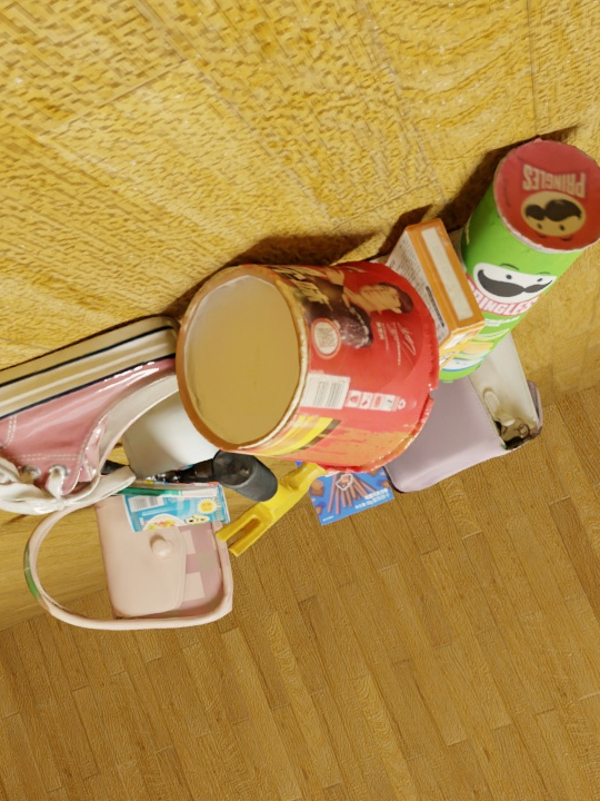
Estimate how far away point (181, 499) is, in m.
1.085
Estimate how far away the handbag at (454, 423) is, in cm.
106.9
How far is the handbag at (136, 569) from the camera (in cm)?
118.6
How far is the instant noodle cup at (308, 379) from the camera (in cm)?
61.9
